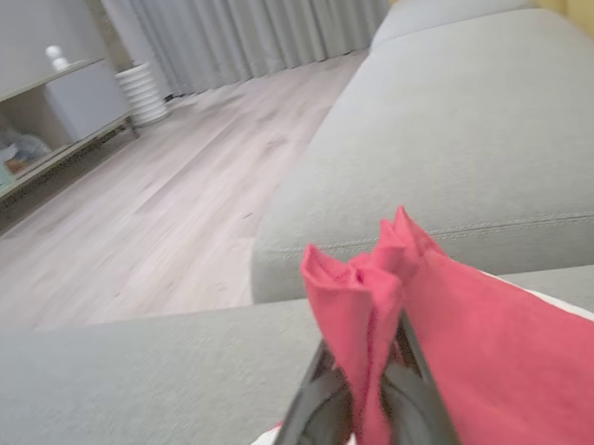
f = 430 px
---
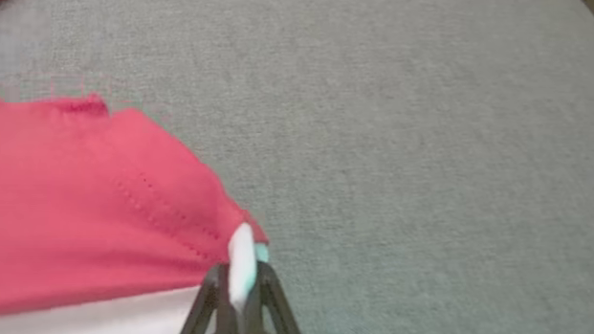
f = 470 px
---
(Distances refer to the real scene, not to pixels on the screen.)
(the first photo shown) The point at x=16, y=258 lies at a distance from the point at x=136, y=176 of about sixty-four centimetres.
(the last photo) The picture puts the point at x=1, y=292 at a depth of thirteen centimetres.
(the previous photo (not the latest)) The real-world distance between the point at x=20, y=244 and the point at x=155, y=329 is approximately one hundred eighty-five centimetres.
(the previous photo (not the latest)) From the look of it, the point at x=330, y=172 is fifty-seven centimetres from the camera.
